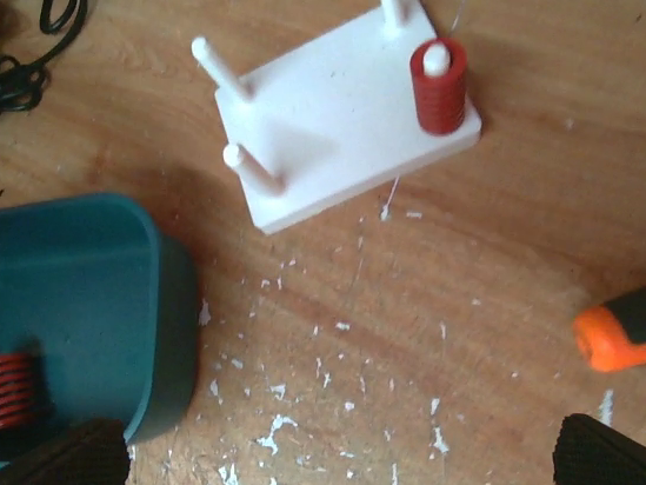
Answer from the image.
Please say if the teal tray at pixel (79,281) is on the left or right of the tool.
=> left
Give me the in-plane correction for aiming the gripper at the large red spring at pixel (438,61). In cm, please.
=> 4.8 cm to the right, then 6.7 cm up
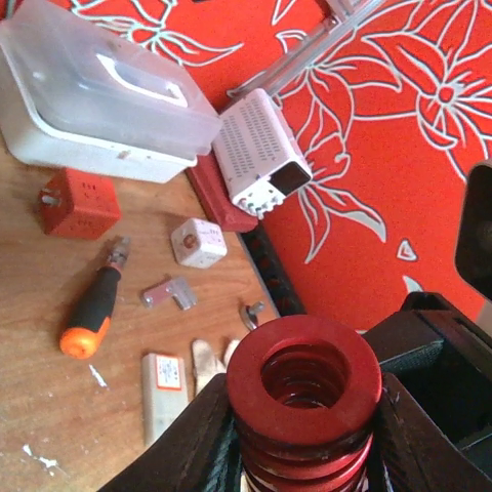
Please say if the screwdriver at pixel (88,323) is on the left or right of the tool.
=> left
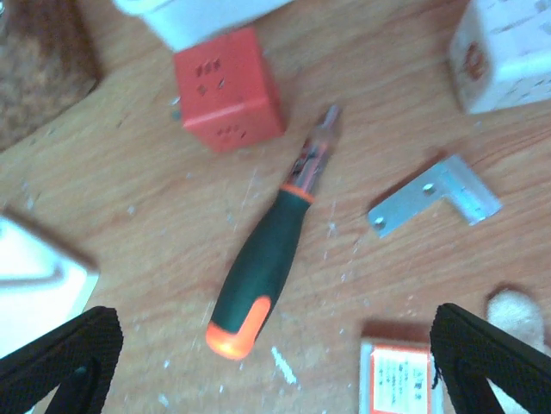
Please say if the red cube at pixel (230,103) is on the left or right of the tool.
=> left
